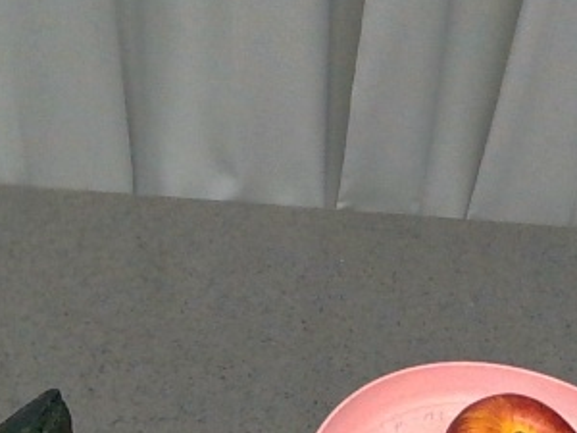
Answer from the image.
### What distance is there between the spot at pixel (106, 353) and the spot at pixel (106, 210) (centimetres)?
21.7 centimetres

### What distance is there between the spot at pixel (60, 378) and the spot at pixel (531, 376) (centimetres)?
31.8 centimetres

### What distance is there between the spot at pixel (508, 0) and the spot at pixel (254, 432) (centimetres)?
41.8 centimetres

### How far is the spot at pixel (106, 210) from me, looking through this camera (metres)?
0.734 metres

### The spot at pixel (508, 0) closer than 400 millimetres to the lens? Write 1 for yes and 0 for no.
0

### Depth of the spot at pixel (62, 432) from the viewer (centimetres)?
9.5 centimetres

